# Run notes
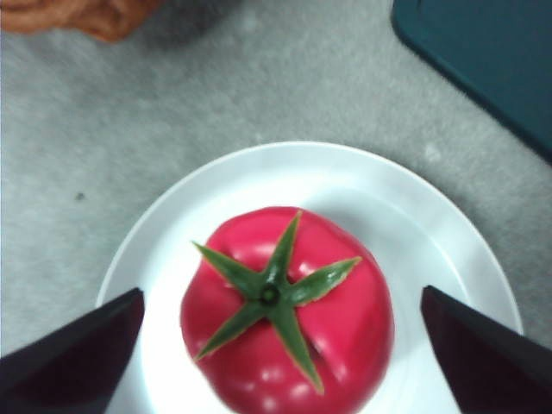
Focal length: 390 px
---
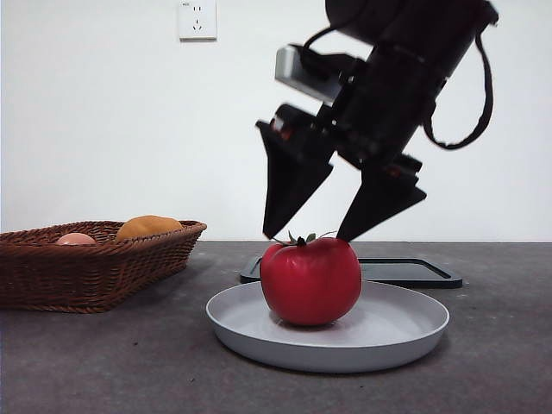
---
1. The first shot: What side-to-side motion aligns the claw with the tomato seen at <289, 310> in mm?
right 1
